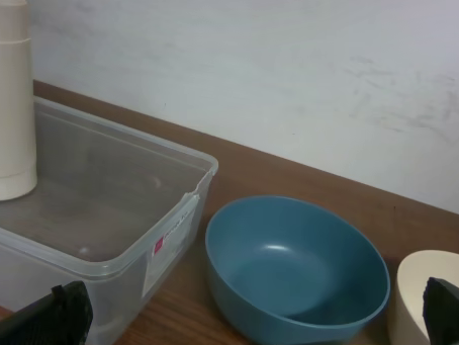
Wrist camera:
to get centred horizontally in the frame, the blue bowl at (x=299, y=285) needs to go left.
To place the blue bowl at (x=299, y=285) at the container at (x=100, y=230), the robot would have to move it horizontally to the left in the image.
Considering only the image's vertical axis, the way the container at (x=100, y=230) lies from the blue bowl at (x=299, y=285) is up.
